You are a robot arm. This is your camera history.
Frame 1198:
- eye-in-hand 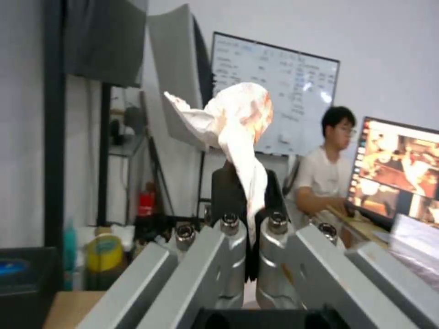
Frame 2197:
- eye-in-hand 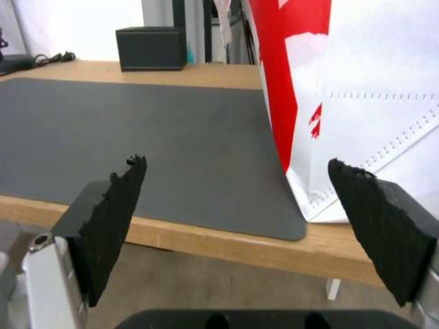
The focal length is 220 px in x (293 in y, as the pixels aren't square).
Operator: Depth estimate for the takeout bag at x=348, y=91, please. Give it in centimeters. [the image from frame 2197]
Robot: Roughly 20 centimetres.
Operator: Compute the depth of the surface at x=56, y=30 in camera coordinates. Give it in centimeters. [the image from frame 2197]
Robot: Roughly 88 centimetres.
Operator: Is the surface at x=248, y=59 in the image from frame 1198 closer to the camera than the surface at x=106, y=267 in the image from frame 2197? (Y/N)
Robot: N.
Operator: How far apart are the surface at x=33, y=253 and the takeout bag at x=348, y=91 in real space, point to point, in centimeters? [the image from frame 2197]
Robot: Roughly 23 centimetres.
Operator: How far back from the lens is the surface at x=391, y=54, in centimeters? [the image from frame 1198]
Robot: Roughly 272 centimetres.
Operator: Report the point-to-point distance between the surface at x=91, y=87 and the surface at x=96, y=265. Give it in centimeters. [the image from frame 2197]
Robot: Roughly 62 centimetres.
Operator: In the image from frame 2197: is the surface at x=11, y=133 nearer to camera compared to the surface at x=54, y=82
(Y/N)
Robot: Y.
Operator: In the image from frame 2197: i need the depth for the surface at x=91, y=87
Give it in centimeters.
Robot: Roughly 59 centimetres.
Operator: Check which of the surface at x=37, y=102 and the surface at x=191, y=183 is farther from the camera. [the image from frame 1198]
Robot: The surface at x=191, y=183.
